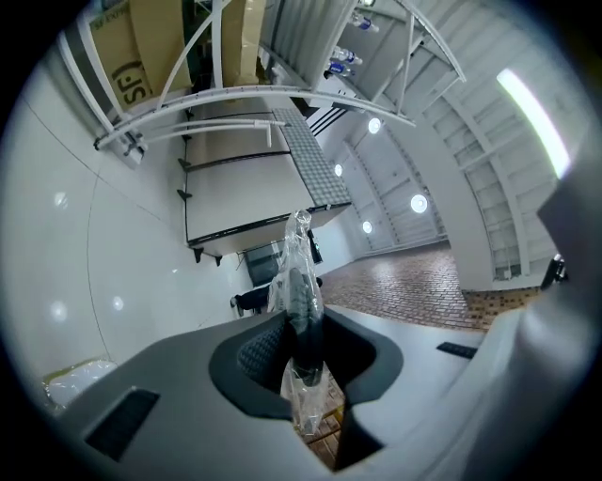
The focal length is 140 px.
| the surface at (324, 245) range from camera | 6.34 m |
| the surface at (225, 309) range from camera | 1.53 m |
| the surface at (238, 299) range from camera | 2.03 m |
